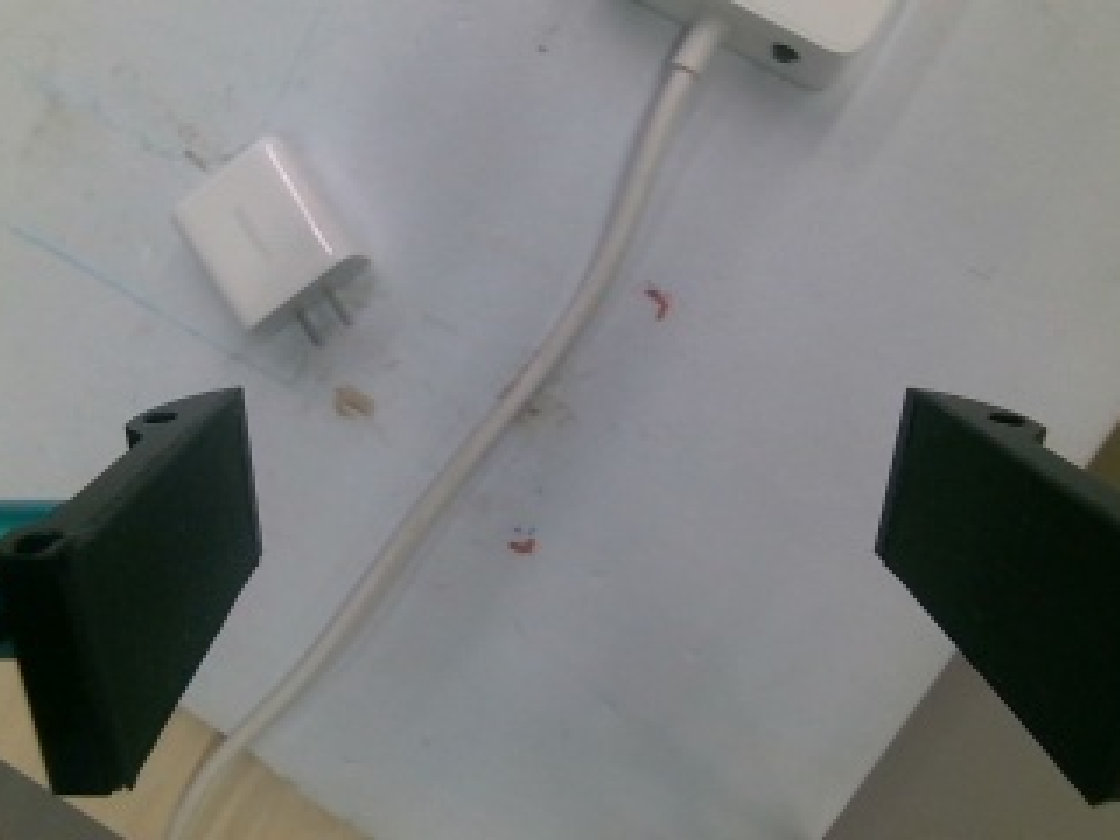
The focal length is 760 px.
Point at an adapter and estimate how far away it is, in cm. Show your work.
Position in the image: (274, 232)
Opposite edges: (220, 171), (313, 303)
Size in the image = √((313 − 220)² + (303 − 171)²) = 161 px
Actual size ≈ 5.1 cm
Depth = focal length × actual size / size in the image = 760 × 5.1 / 161 = 24.1 cm
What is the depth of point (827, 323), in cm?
24.8
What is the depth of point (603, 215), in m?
0.26
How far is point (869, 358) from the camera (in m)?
0.25
